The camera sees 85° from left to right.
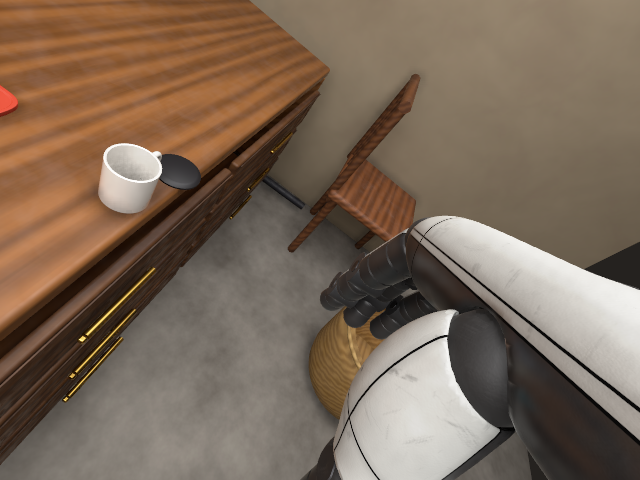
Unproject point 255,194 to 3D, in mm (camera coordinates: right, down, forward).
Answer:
(-366, -259, 1971)

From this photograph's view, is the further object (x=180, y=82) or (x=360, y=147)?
(x=360, y=147)

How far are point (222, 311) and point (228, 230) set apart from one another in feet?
1.436

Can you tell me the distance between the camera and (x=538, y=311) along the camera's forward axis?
0.275ft

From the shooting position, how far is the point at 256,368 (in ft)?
4.553

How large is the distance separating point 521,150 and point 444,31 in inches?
25.45

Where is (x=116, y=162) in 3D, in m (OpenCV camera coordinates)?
(-0.351, -0.134, 0.599)

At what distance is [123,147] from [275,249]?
4.109ft

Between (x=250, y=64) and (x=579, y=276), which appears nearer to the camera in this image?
(x=579, y=276)

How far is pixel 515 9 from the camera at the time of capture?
1.341 metres

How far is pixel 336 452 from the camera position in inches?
4.61

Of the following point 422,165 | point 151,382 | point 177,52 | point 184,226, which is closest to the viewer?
point 184,226

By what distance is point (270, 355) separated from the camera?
1454 mm

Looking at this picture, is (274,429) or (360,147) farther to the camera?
(360,147)

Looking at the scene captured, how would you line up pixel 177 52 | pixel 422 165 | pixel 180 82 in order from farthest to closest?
pixel 422 165
pixel 177 52
pixel 180 82

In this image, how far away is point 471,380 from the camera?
0.090 metres

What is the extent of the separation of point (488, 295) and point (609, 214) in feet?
6.855

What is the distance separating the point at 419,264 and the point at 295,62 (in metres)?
1.460

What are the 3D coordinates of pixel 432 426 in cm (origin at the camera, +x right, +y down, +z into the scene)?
(3.0, 5.0, 9.3)

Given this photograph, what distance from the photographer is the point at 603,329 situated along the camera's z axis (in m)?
0.072

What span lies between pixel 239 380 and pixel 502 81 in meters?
1.644

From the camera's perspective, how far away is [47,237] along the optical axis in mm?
516

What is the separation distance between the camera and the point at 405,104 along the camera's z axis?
4.085 feet
